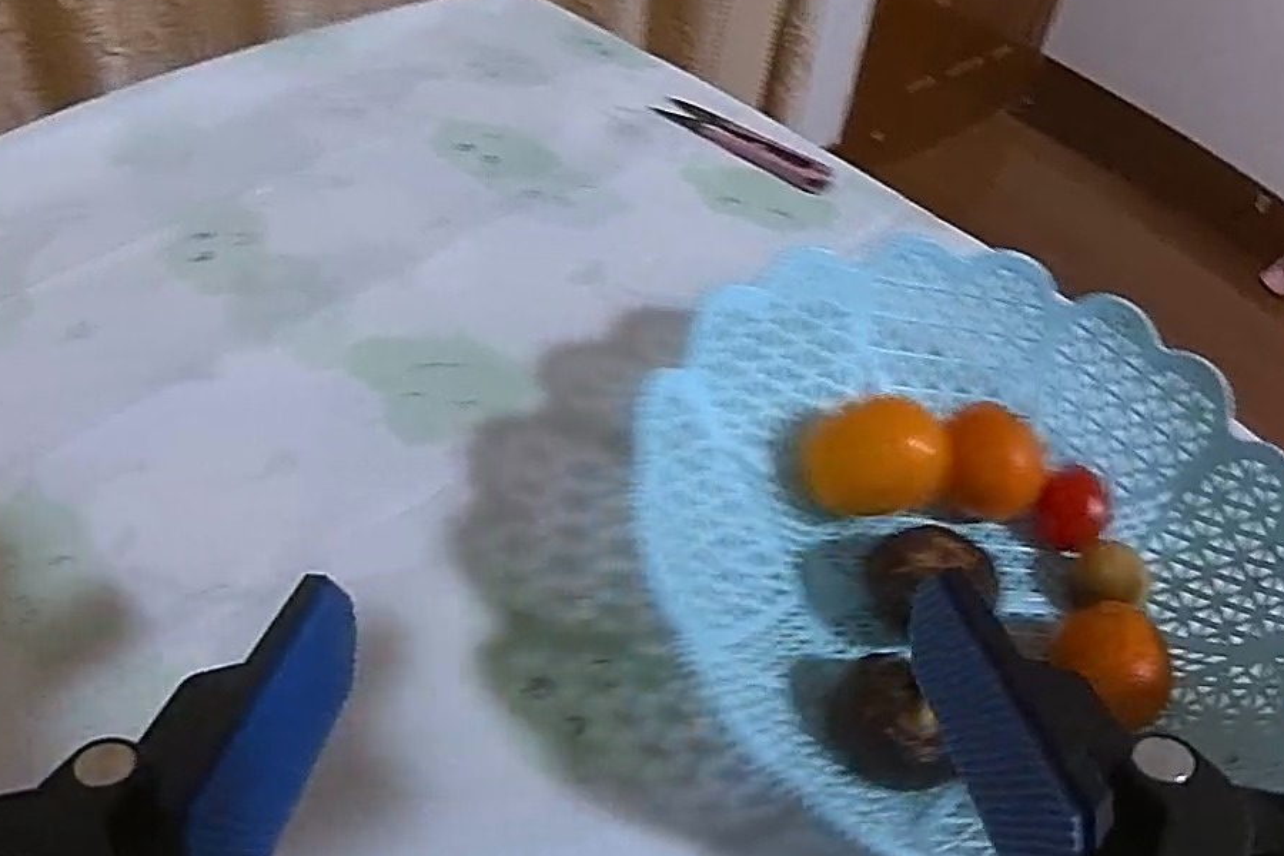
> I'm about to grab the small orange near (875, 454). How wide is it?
4.4 cm
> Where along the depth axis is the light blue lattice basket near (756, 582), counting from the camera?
23.9 cm
